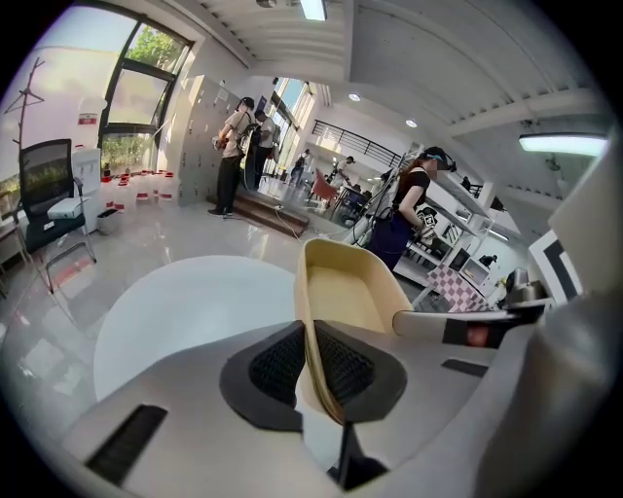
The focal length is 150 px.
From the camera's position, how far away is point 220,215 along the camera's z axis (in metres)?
1.851

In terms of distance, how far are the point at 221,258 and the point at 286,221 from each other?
2028 millimetres

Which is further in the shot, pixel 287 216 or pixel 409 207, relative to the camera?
pixel 287 216

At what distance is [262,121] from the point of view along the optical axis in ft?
7.164

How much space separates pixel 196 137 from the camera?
4.467 feet

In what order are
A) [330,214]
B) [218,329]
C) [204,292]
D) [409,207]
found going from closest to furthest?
[218,329] < [204,292] < [409,207] < [330,214]

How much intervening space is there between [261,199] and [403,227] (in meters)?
2.267

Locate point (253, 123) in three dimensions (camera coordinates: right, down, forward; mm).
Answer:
(-642, -1540, 1381)

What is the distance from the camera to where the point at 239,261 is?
0.383 m

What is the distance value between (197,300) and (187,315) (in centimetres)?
3.9

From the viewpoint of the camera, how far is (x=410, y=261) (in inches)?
107.33

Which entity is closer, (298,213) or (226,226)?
(226,226)

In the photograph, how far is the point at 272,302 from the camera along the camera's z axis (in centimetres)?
31.6

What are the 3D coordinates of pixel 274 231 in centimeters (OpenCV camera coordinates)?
(-48.1, -28.5, 210.0)

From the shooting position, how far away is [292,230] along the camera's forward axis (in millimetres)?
2173

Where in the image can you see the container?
[346,293]

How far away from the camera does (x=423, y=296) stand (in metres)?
1.431

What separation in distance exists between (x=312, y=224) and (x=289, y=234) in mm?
691
